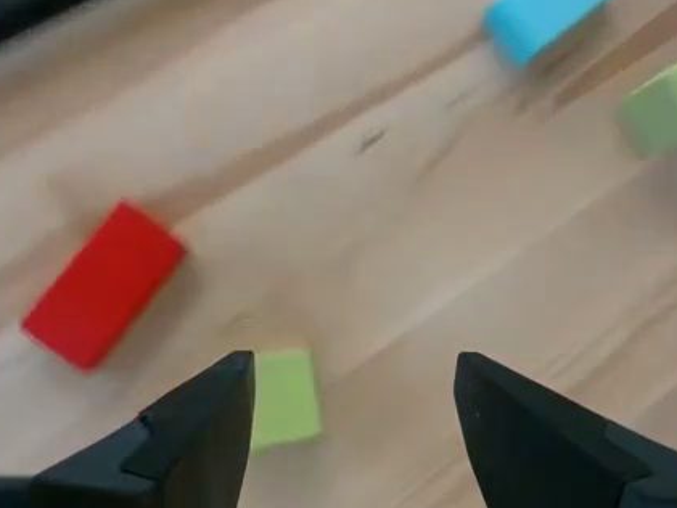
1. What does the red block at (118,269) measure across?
0.03 meters
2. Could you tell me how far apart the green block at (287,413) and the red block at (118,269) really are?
0.08 meters
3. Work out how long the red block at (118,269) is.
0.06 meters
